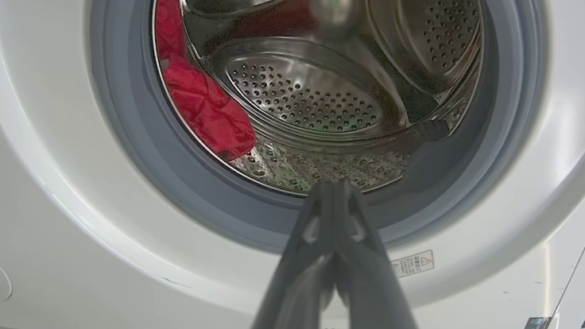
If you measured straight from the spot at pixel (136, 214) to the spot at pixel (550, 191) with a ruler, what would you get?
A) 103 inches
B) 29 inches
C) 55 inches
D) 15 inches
D
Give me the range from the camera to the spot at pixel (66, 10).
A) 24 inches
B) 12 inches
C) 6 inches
B
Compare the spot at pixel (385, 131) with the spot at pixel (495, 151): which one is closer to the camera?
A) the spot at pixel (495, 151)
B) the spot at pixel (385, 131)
A
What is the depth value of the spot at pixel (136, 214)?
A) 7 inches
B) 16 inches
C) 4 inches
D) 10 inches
B
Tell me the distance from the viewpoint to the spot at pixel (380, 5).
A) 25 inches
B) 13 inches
A
